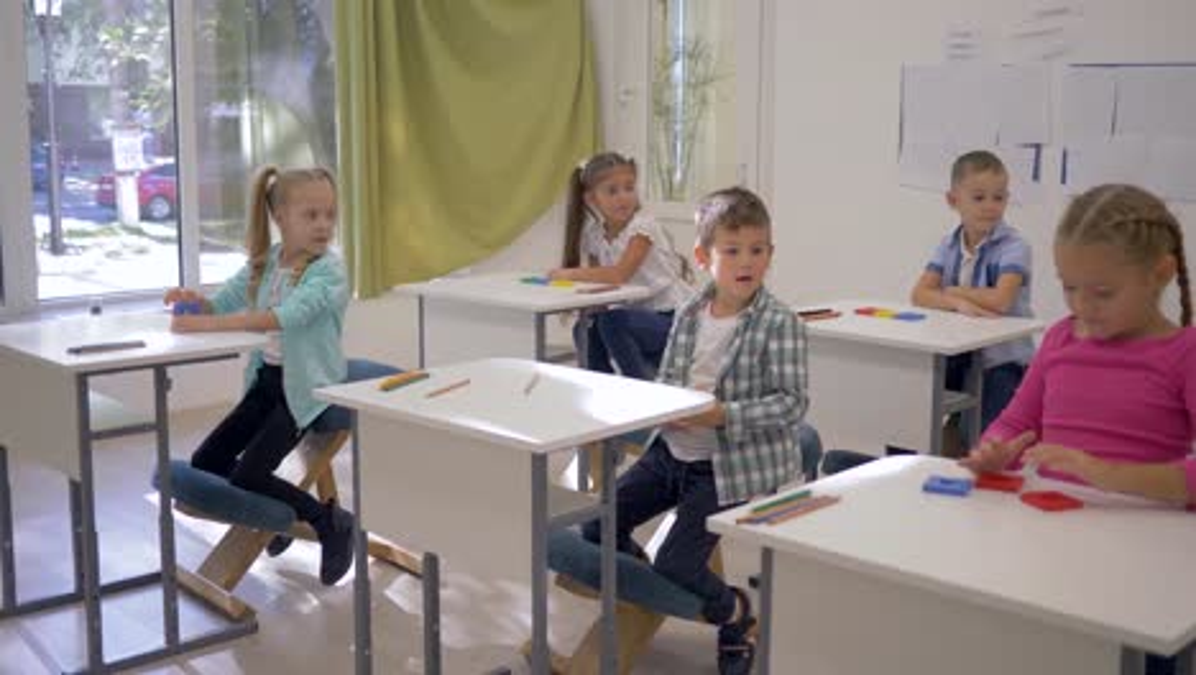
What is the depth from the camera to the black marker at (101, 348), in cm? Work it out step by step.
Edges: (66, 351), (145, 342)
Actual size parallel to the image plane ≈ 19.1 cm
Size in the image = sqrt((145 - 66)^2 + (351 - 342)^2) = 80 px
Focal length ≈ 1300 px
Distance from the camera = focal length * actual size / size in the image = 1300 * 19.1 / 80 = 310.4 cm
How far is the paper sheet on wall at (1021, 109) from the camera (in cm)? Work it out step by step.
Edges: (1026, 64), (1023, 144)
Actual size parallel to the image plane ≈ 30.0 cm
Size in the image = sqrt((1026 - 1023)^2 + (144 - 64)^2) = 80 px
Distance from the camera = focal length * actual size / size in the image = 1300 * 30.0 / 80 = 487.5 cm
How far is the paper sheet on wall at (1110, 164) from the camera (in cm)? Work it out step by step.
Edges: (1061, 165), (1148, 157)
Actual size parallel to the image plane ≈ 31.2 cm
Size in the image = sqrt((1148 - 1061)^2 + (165 - 157)^2) = 87 px
Distance from the camera = focal length * actual size / size in the image = 1300 * 31.2 / 87 = 466.2 cm
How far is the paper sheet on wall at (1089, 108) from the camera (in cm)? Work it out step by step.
Edges: (1089, 67), (1089, 139)
Actual size parallel to the image plane ≈ 25.9 cm
Size in the image = 139 - 67 = 72 px
Distance from the camera = focal length * actual size / size in the image = 1300 * 25.9 / 72 = 467.6 cm
